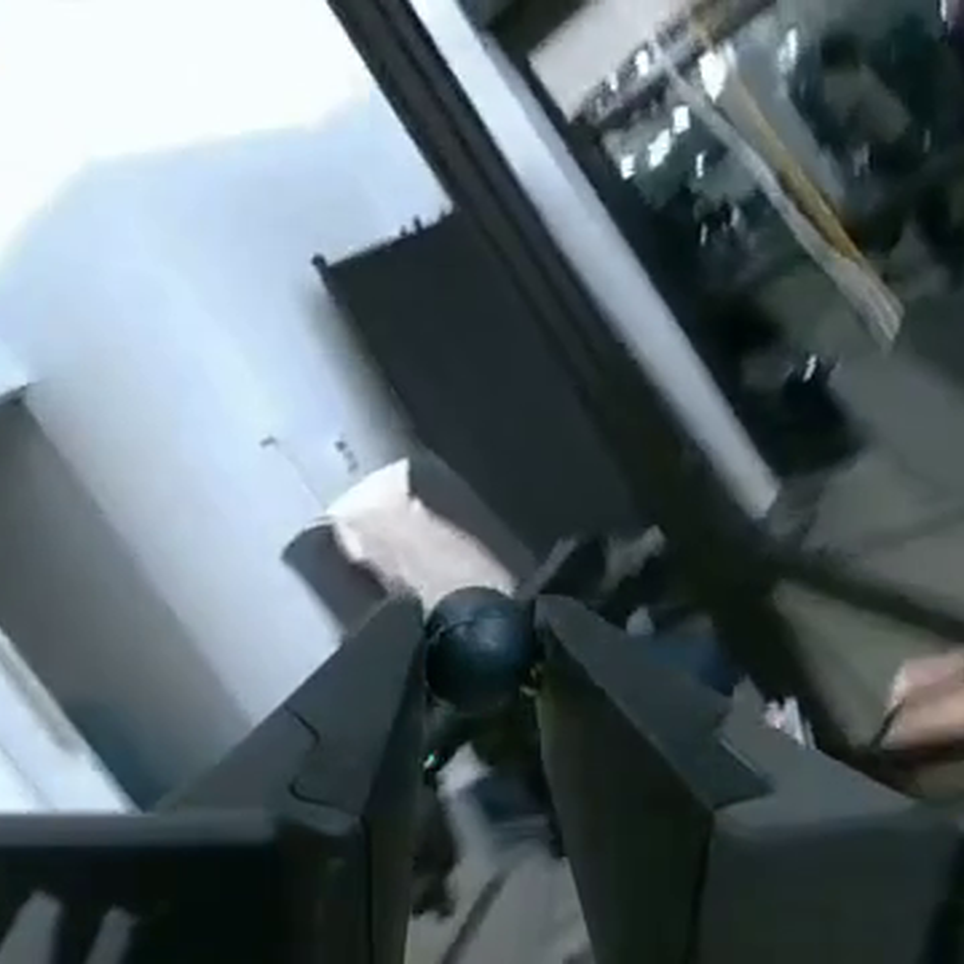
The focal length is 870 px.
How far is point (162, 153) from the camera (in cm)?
311.1
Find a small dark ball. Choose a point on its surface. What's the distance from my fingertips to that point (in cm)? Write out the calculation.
Where the fingertips would meet: at (491, 630), depth ≈ 10.9 cm
Small dark ball: at (477, 625), depth ≈ 9.8 cm
Forward = object depth - fingertip depth = 9.8 - 10.9 = -1.1 cm
Right of the fingertips ≈ -0.3 cm
Down from the fingertips ≈ -0.2 cm
Straight-line distance = √(forward² + right² + down²) = √((-1.1)² + (-0.3)² + (-0.2)²) = 1.2 cm
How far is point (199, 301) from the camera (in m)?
3.04
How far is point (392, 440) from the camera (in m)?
3.25
